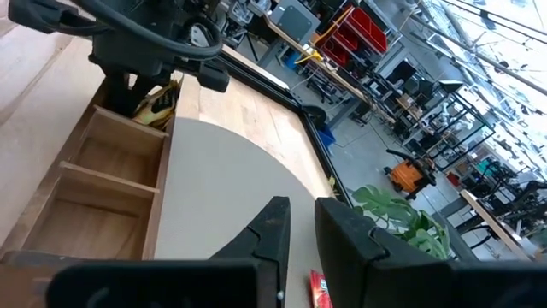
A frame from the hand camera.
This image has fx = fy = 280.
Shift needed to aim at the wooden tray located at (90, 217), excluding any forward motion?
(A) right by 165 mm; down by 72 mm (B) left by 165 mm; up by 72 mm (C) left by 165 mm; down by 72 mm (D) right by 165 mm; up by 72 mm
(C)

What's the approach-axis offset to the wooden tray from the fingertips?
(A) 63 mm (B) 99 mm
(B)

